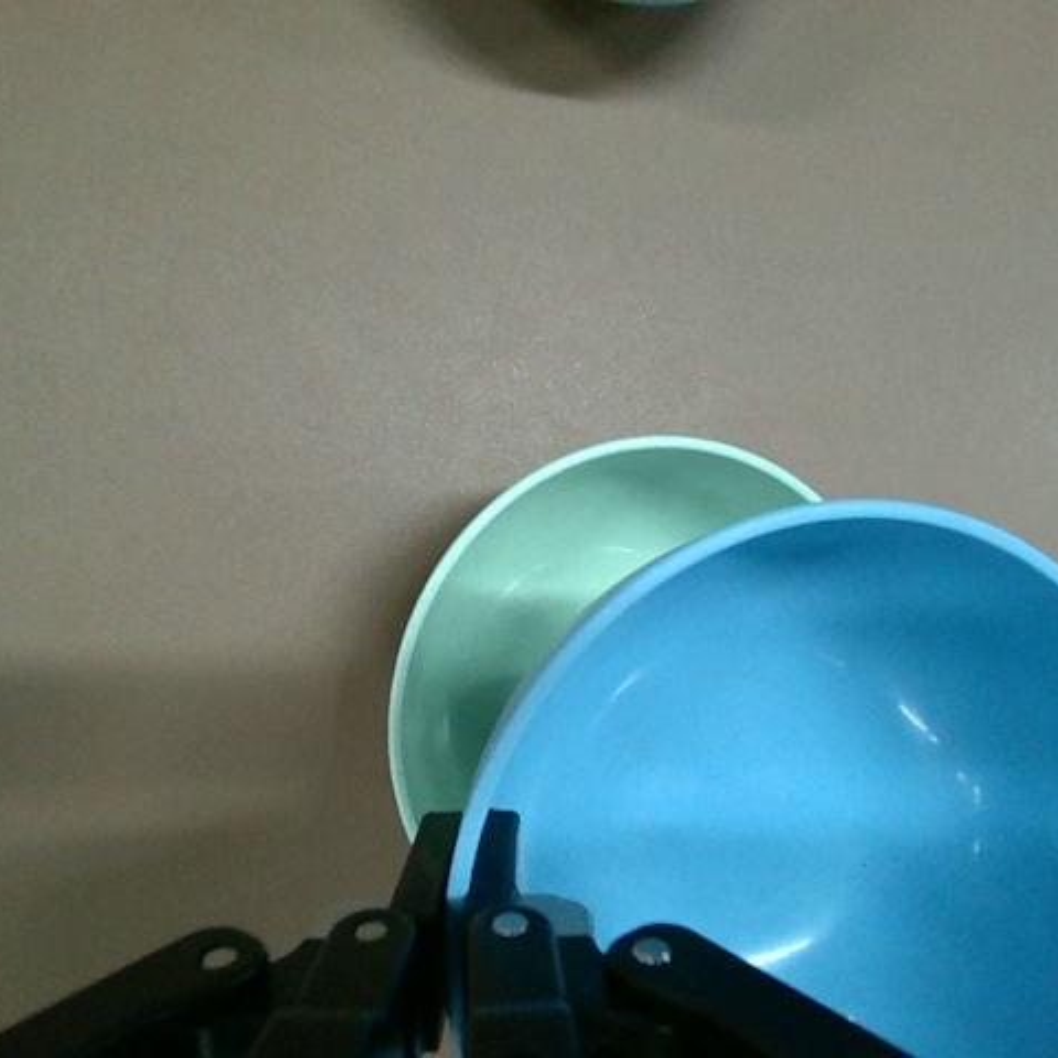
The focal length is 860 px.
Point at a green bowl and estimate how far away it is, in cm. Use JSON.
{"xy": [613, 505], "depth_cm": 23.5}
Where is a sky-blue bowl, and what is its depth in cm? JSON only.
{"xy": [854, 743], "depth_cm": 16.9}
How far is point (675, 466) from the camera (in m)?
0.22
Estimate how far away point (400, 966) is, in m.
0.11
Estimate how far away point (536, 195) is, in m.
0.25
